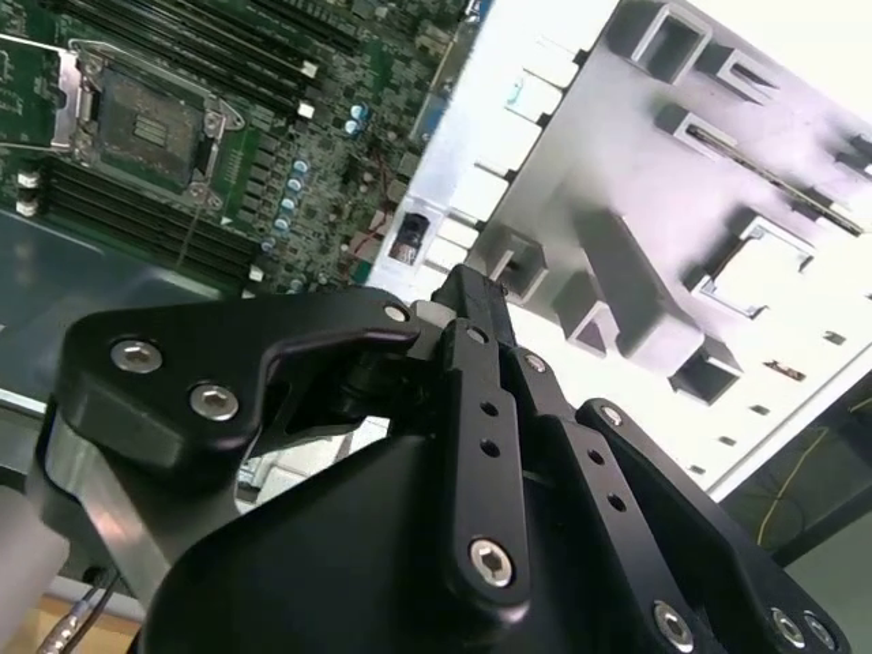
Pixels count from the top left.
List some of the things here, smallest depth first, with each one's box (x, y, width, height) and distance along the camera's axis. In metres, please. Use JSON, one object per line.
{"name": "grey plastic holder", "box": [579, 211, 125, 165], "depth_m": 0.240}
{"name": "grey plastic holder", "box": [609, 1, 104, 83], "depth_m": 0.284}
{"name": "grey plastic holder", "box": [698, 44, 79, 61], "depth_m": 0.293}
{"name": "grey plastic holder", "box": [655, 104, 82, 57], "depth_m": 0.308}
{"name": "grey plastic holder", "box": [837, 135, 35, 46], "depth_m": 0.317}
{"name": "green computer motherboard", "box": [0, 0, 476, 294], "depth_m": 0.330}
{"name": "grey plastic holder", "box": [792, 188, 61, 45], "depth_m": 0.332}
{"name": "grey plastic holder", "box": [555, 271, 62, 86], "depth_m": 0.354}
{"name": "grey plastic holder", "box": [688, 211, 128, 109], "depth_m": 0.367}
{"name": "grey plastic holder", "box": [482, 228, 66, 76], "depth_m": 0.367}
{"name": "grey plastic holder", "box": [669, 335, 74, 70], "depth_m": 0.394}

